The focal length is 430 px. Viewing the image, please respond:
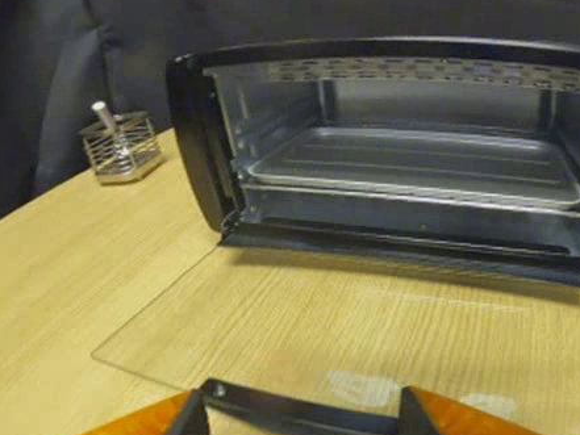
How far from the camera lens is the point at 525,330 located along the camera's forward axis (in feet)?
0.787

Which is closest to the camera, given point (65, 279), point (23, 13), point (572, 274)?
point (572, 274)

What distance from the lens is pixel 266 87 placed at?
0.368 metres

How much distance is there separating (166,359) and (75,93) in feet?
3.017

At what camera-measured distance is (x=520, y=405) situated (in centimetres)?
19.0

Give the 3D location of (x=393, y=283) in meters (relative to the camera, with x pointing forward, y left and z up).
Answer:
(0.307, -0.077, -0.055)

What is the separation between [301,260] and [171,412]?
23.6 cm

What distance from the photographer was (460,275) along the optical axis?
0.986 ft

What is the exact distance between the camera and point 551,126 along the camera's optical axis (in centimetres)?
38.2

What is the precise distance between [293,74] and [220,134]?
0.082 metres

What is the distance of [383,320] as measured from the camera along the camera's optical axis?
0.905 feet

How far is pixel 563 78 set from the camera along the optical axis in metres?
0.195

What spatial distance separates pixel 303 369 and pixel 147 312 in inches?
5.70

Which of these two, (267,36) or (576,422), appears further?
(267,36)

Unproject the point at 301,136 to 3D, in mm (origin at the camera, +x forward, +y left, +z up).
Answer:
(439, -12, 97)

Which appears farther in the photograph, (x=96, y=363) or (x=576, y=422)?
(x=96, y=363)

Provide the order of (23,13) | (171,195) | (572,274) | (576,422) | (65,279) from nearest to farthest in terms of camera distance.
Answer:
(576,422) < (572,274) < (65,279) < (171,195) < (23,13)

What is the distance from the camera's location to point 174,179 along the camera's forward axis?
58.3cm

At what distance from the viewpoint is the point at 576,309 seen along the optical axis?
9.64 inches

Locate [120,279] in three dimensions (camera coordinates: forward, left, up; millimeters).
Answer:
(375, 158, -63)

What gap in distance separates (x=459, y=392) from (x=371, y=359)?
0.060 metres

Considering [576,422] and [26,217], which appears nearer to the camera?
[576,422]

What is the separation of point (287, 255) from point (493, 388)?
0.689 ft
